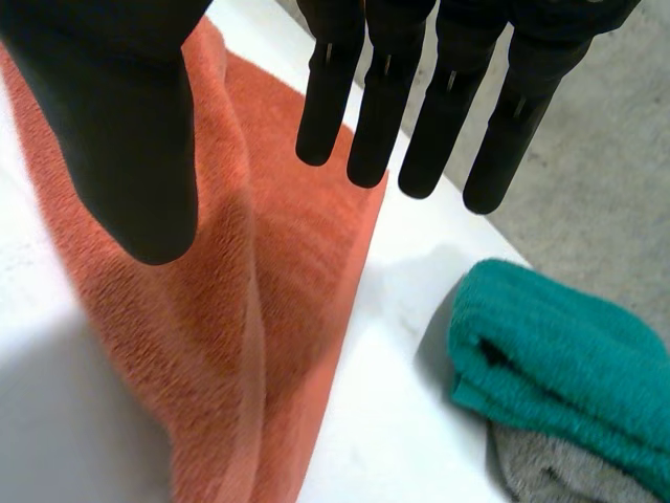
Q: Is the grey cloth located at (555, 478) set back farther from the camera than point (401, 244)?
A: no
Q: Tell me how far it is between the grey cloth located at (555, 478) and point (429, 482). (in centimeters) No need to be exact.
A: 8 centimeters
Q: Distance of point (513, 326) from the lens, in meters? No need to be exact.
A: 0.23 meters
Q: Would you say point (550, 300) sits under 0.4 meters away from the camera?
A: yes
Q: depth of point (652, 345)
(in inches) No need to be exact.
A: 13 inches
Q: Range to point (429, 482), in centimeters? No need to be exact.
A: 22 centimeters
